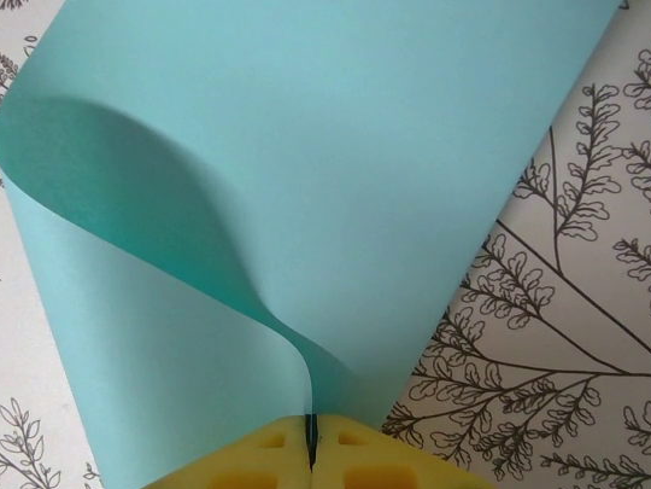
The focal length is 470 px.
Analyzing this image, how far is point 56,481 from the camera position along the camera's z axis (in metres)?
0.104

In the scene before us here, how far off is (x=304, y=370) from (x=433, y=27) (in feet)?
0.220

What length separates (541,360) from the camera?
0.284 ft

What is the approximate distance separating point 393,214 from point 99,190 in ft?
0.198

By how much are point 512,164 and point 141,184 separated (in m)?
0.071

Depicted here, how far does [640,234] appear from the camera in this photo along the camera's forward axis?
8.3 centimetres

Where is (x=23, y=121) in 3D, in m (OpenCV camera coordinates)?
(-0.064, -0.026, 0.097)

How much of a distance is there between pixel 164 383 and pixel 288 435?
0.031 metres

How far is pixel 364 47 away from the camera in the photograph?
0.283ft

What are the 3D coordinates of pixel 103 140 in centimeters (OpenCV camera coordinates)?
(-4.6, -2.1, 9.5)

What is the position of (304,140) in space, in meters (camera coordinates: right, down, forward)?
(-0.004, -0.019, 0.089)

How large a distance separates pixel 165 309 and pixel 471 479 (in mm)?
63

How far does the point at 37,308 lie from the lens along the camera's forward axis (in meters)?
0.103

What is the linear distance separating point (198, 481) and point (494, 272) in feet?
0.200

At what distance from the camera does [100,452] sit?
10.0cm

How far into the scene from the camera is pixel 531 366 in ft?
0.286

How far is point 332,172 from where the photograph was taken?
89 millimetres

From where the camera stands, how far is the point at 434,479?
2.59 inches
